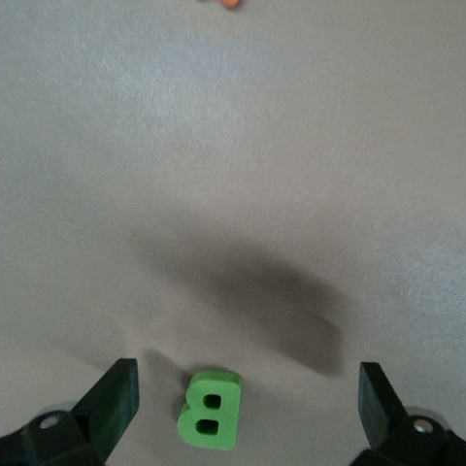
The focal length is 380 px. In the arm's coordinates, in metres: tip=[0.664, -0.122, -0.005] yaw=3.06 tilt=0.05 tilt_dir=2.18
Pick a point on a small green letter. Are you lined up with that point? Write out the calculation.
Small green letter: pixel (210, 412)
Where the gripper would land: (249, 379)
Error right in the picture ≈ -0.016 m
Error up in the picture ≈ -0.009 m
Picture right, in the arm's axes = (cos(yaw), sin(yaw)) = (cos(3.06), sin(3.06)) = (-0.997, 0.082)
Picture up, in the arm's axes = (-sin(yaw), cos(yaw)) = (-0.082, -0.997)
Move = error right × picture right + error up × picture up = -0.016 × (-0.997, 0.082) + (-0.009) × (-0.082, -0.997) = (0.017, 0.008) m
New position = tip + move = (0.664, -0.122) + (0.017, 0.008) = (0.681, -0.114) m
Length of the move = √(0.017² + 0.008²) = 0.019 m
Lined up (within 0.02 m)? 0.019 < 0.02, so yes
